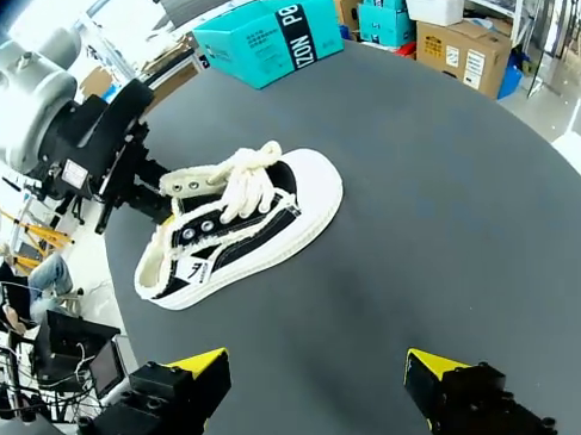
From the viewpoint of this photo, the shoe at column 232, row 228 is two hundred twenty-three millimetres away.
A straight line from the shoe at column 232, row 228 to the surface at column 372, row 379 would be one hundred eighty-eight millimetres long.
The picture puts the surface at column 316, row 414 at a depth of one hundred seventy-seven millimetres.
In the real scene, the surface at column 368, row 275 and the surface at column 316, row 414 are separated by one hundred forty-four millimetres, point to point.
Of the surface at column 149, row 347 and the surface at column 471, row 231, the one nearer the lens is the surface at column 471, row 231.
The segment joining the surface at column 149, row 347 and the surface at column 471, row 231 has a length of four hundred fourteen millimetres.
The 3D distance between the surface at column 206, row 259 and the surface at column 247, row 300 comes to sixty-five millimetres.
